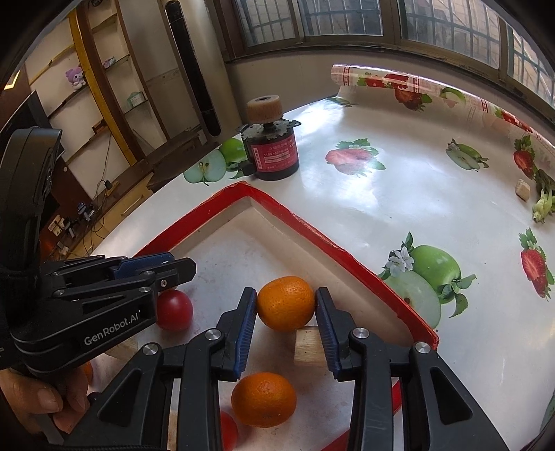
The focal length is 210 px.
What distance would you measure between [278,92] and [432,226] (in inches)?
64.91

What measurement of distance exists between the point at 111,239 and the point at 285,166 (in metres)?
0.232

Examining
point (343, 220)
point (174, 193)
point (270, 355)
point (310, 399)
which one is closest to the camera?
point (310, 399)

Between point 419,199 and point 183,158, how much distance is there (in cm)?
117.1

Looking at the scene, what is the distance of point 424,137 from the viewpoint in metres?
0.254

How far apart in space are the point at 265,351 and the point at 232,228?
115 mm

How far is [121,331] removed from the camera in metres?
0.068

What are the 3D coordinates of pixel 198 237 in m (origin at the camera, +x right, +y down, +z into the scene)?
(-0.080, -0.001, 0.192)

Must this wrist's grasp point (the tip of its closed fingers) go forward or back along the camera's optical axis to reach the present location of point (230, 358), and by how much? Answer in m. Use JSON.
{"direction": "back", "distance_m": 0.061}

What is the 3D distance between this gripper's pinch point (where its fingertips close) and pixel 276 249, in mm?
53

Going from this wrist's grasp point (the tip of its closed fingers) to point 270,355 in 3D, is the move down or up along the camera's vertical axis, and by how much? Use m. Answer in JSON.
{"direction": "down", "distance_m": 0.038}

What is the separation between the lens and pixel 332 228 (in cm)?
18.0

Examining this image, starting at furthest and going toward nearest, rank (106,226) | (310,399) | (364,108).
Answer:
(106,226)
(364,108)
(310,399)

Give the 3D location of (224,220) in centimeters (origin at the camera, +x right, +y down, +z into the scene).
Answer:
(-5.7, -1.8, 20.2)

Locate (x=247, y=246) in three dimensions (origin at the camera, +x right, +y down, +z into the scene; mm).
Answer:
(-31, 7, 181)

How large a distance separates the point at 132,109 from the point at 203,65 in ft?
2.260

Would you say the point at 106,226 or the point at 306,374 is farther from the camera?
the point at 106,226

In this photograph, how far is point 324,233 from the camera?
0.179 metres

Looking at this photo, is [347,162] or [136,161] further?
[136,161]

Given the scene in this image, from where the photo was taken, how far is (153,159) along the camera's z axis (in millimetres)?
1133

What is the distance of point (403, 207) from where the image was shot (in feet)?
0.588

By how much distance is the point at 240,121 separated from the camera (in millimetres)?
1712

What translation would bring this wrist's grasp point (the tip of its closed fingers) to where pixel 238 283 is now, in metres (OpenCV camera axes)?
(-0.036, -0.002, 0.031)

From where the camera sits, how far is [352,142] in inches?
10.30

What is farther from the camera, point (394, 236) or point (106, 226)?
point (106, 226)

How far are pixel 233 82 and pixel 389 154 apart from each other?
1946 millimetres

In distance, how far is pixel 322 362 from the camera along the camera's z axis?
100 millimetres
